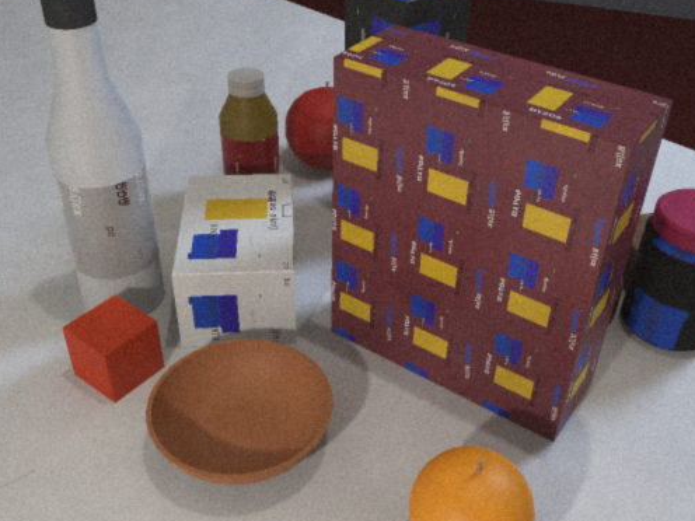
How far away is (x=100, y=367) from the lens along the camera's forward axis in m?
0.502

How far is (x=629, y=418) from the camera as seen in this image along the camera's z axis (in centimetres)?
51.3

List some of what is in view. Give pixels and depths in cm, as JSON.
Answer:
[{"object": "jar", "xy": [687, 269], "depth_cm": 51.6}, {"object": "bowl", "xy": [240, 411], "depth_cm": 50.7}, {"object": "bottle", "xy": [248, 126], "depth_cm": 64.4}, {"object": "box", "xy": [484, 216], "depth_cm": 43.9}]

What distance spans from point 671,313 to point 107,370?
1.233 ft

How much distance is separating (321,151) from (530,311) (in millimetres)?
319

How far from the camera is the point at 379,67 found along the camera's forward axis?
0.433 m

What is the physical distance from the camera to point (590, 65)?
8.765ft

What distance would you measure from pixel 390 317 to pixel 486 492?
0.523ft

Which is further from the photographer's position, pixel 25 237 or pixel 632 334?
pixel 25 237

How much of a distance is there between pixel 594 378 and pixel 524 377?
86mm

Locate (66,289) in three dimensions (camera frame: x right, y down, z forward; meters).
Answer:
(-0.215, 0.022, 0.606)

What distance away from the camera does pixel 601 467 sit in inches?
18.95

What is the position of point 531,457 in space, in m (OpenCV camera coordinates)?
(0.113, 0.121, 0.486)

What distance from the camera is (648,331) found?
0.557 m

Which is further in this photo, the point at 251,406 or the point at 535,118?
the point at 251,406

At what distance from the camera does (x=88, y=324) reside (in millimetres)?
513

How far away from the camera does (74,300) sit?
59.6 centimetres

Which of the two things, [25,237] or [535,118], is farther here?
[25,237]
